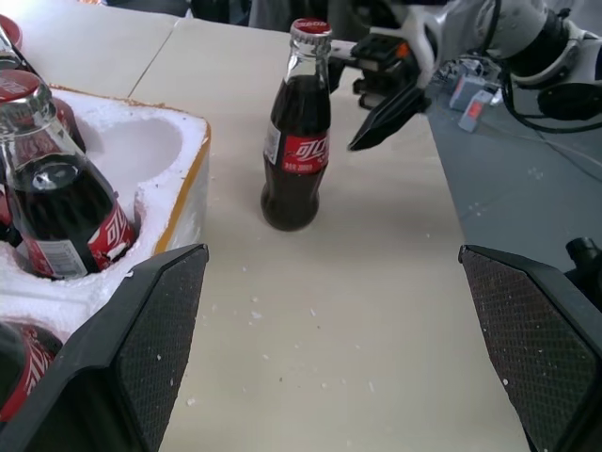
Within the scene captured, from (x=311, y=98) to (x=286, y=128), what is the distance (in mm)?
28

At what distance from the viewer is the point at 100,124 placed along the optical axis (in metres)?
0.276

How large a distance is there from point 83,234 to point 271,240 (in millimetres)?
176

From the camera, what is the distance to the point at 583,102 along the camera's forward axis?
351mm

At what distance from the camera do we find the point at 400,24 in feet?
1.000

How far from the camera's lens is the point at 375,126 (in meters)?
0.280

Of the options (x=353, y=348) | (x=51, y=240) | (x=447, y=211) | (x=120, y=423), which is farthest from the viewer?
(x=447, y=211)

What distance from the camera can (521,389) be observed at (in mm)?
75

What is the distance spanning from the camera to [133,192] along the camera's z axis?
258mm

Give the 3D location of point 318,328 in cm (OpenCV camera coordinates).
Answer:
(1.3, 7.8, 28.8)

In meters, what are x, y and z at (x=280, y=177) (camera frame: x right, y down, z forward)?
(-0.016, -0.040, 0.302)

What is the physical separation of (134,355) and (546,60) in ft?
1.407

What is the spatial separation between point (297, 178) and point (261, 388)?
6.24 inches

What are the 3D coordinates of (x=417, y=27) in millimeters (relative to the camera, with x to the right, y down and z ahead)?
(92, -159, 294)

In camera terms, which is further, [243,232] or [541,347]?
[243,232]

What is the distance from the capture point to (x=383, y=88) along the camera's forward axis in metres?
0.313

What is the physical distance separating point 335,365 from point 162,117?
0.739 ft

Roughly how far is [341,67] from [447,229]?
19.0cm

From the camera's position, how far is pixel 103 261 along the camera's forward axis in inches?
7.87

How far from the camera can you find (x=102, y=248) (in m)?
0.195

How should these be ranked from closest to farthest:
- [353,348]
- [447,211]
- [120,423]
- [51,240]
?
[120,423] → [51,240] → [353,348] → [447,211]

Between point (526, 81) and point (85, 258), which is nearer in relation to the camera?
point (85, 258)

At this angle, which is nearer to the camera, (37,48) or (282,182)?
(282,182)
